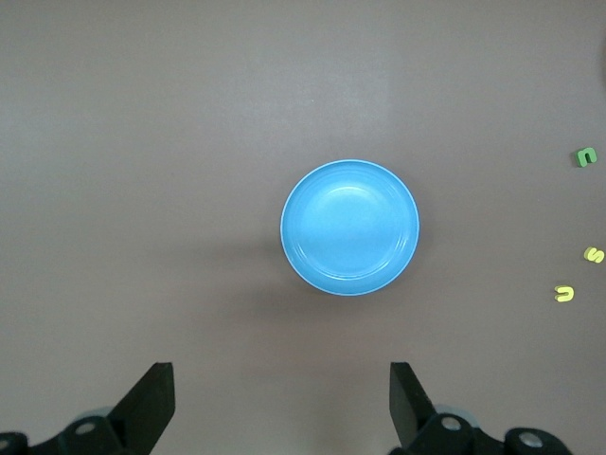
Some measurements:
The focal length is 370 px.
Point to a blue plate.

(349, 227)

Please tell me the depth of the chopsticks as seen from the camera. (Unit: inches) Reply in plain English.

No chopsticks in view, so I can't say.

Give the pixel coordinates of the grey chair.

This photo doesn't show any grey chair.

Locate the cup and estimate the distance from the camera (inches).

I don't see any cup in this image.

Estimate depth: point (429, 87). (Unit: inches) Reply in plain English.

It's roughly 20.0 inches from the lens.

